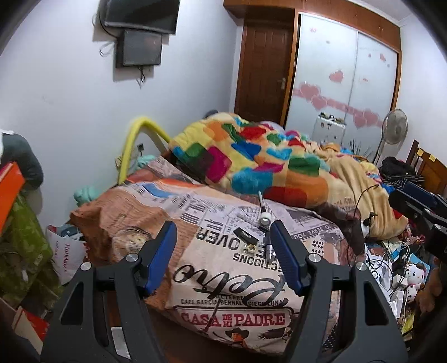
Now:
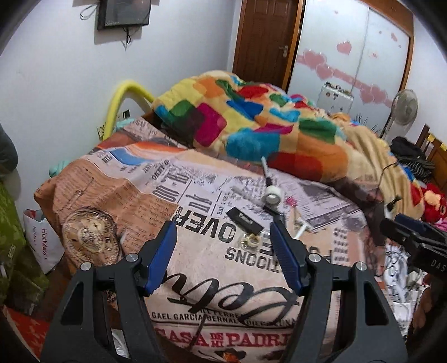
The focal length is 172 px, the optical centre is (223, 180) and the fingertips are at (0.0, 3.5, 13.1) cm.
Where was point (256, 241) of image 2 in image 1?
[253, 248]
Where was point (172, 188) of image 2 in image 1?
[194, 214]
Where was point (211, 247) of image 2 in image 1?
[223, 253]
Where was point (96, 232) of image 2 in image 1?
[140, 244]
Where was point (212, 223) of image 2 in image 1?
[223, 238]
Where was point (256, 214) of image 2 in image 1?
[254, 232]
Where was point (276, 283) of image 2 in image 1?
[267, 276]
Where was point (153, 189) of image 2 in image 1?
[180, 215]
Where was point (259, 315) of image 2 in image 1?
[256, 297]
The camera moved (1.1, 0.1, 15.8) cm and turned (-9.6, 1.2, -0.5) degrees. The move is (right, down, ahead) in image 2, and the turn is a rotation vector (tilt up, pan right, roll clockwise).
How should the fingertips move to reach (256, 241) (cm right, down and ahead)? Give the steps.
In image 1: (253, 248)
Lens distortion: too large to triangulate
Depth ≈ 28.5 cm
Right of the camera ≈ 5.7 cm
Down from the camera ≈ 10.7 cm
From the fingertips = (right, down, depth) − fingertips = (5.7, 10.7, 28.5) − (0.0, 3.5, 13.1) = (5.7, 7.2, 15.4) cm
Between the fingers? no
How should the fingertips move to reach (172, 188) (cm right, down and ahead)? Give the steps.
In image 1: (194, 214)
Lens distortion: small
With the camera's turn undone = (194, 214) rotated by (9.6, -1.2, 0.5) degrees = (191, 185)
Disparity in x = 191 − 172 = 19 px
Pixels from centre = 191 − 223 = -32 px
Depth = (focal length × move right − pixels from centre × move ahead) / disparity = (172 × 1.1 − (-32) × 15.8) / 19 = (189.2 − (-505.6)) / 19 = 694.8 / 19 = 36.6 cm
Right of the camera ≈ -11.2 cm
Down from the camera ≈ 1.8 cm
From the fingertips = (right, down, depth) − fingertips = (-11.2, 1.8, 36.6) − (0.0, 3.5, 13.1) = (-11.2, -1.7, 23.5) cm
Between the fingers? no
